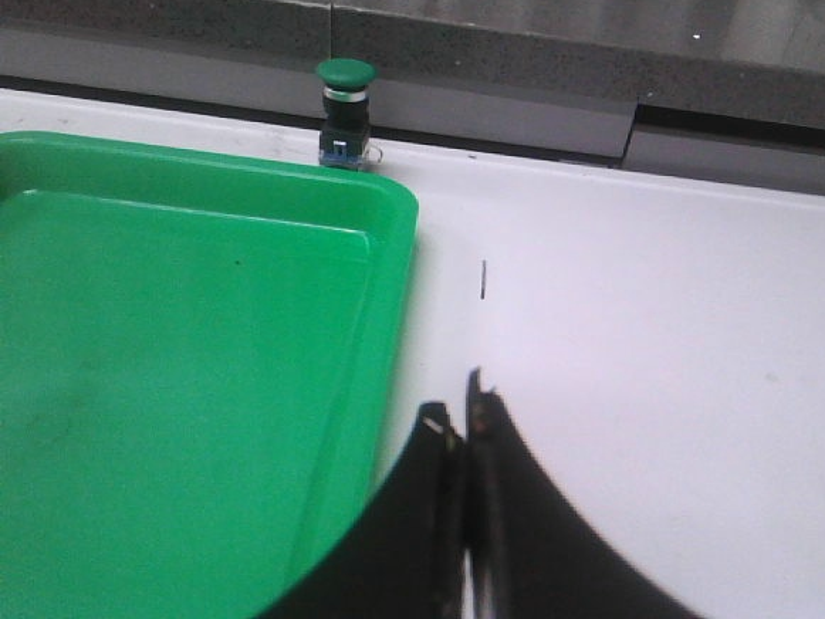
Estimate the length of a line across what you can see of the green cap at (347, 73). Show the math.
Real span ≈ 3.5 cm
Opposite edges: (318, 73), (375, 73)
Span in pixels = 375 − 318 = 57 px
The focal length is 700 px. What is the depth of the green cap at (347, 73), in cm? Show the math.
Distance = focal length × real span / span in pixels = 700 × 3.5 / 57 = 43.0 cm
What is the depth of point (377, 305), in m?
0.33
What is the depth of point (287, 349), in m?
0.33
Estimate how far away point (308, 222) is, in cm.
42.2
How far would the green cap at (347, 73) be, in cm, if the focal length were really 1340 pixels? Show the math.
Distance = focal length × real span / span in pixels = 1340 × 3.5 / 57 = 82.3 cm
